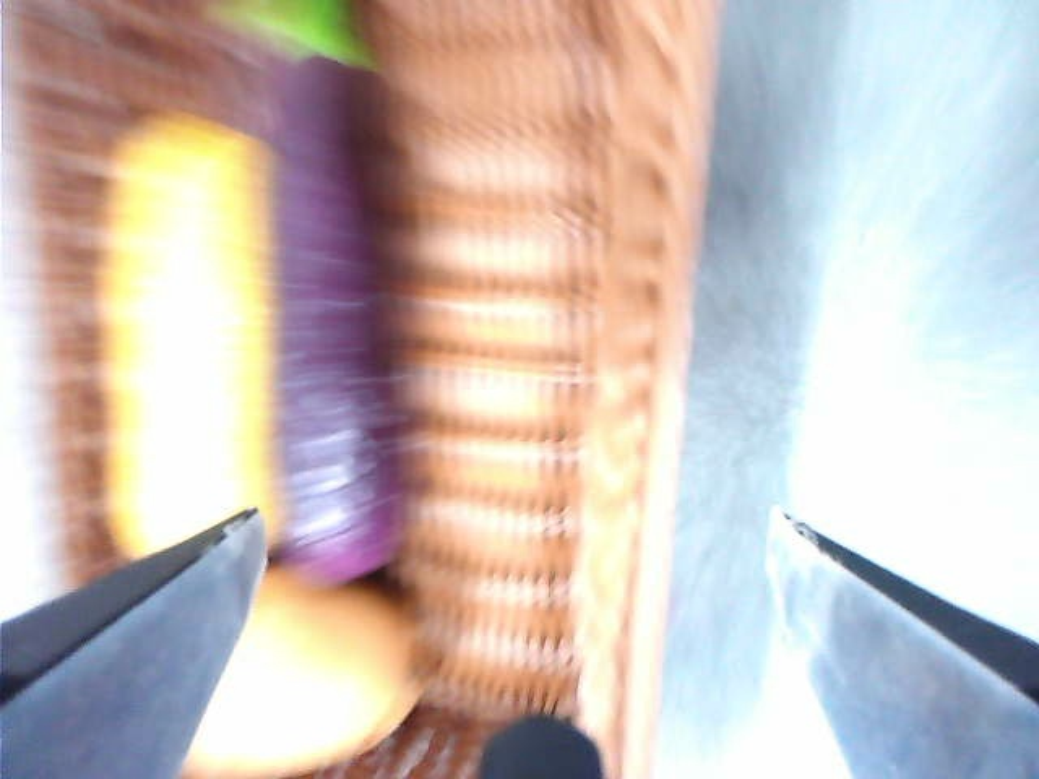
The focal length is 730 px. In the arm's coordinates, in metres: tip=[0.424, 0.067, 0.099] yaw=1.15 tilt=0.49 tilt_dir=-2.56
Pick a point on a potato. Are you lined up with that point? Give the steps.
Potato: at (309, 682)
Where the gripper would land: (641, 453)
Error right in the picture ~ -0.012 m
Error up in the picture ~ -0.010 m
Picture right, in the arm's axes = (cos(yaw), sin(yaw)) = (cos(1.15), sin(1.15)) = (0.408, 0.913)
Picture up, in the arm's axes = (-sin(yaw), cos(yaw)) = (-0.913, 0.408)
Move = error right * picture right + error up * picture up = -0.012 * (0.408, 0.913) + (-0.010) * (-0.913, 0.408) = (0.004, -0.015) m
Goal = tip + move = (0.424, 0.067) + (0.004, -0.015) = (0.428, 0.052) m
Length of the move = sqrt(0.004**2 + (-0.015)**2) = 0.016 m
Lined up (within 0.02 m)? 0.016 < 0.02, so yes
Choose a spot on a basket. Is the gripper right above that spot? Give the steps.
Basket: at (520, 406)
Where the gripper would land: (641, 453)
Error right in the picture ~ -0.036 m
Error up in the picture ~ 0.011 m
Picture right, in the arm's axes = (cos(yaw), sin(yaw)) = (cos(1.15), sin(1.15)) = (0.408, 0.913)
Picture up, in the arm's axes = (-sin(yaw), cos(yaw)) = (-0.913, 0.408)
Move = error right * picture right + error up * picture up = -0.036 * (0.408, 0.913) + 0.011 * (-0.913, 0.408) = (-0.025, -0.028) m
Goal = tip + move = (0.424, 0.067) + (-0.025, -0.028) = (0.399, 0.039) m
Length of the move = sqrt((-0.025)**2 + (-0.028)**2) = 0.038 m
Lined up (within 0.02 m)? 0.038 >= 0.02, so no
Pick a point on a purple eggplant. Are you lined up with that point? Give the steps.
Purple eggplant: at (333, 325)
Where the gripper would land: (641, 453)
Error right in the picture ~ -0.071 m
Error up in the picture ~ 0.035 m
Picture right, in the arm's axes = (cos(yaw), sin(yaw)) = (cos(1.15), sin(1.15)) = (0.408, 0.913)
Picture up, in the arm's axes = (-sin(yaw), cos(yaw)) = (-0.913, 0.408)
Move = error right * picture right + error up * picture up = -0.071 * (0.408, 0.913) + 0.035 * (-0.913, 0.408) = (-0.061, -0.051) m
Goal = tip + move = (0.424, 0.067) + (-0.061, -0.051) = (0.363, 0.016) m
Length of the move = sqrt((-0.061)**2 + (-0.051)**2) = 0.080 m
Lined up (within 0.02 m)? 0.080 >= 0.02, so no
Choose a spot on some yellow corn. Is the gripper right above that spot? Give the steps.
Yellow corn: at (187, 325)
Where the gripper would land: (641, 453)
Error right in the picture ~ -0.118 m
Error up in the picture ~ 0.034 m
Picture right, in the arm's axes = (cos(yaw), sin(yaw)) = (cos(1.15), sin(1.15)) = (0.408, 0.913)
Picture up, in the arm's axes = (-sin(yaw), cos(yaw)) = (-0.913, 0.408)
Move = error right * picture right + error up * picture up = -0.118 * (0.408, 0.913) + 0.034 * (-0.913, 0.408) = (-0.079, -0.094) m
Goal = tip + move = (0.424, 0.067) + (-0.079, -0.094) = (0.345, -0.027) m
Length of the move = sqrt((-0.079)**2 + (-0.094)**2) = 0.123 m
Lined up (within 0.02 m)? 0.123 >= 0.02, so no
